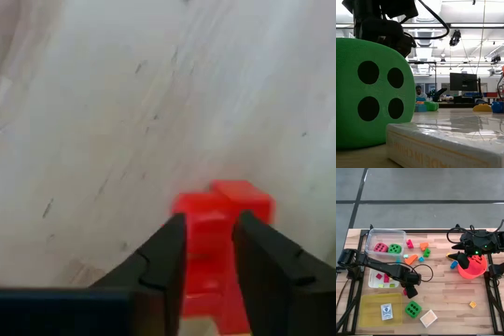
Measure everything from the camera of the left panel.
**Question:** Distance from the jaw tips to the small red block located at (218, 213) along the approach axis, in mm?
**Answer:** approximately 6 millimeters

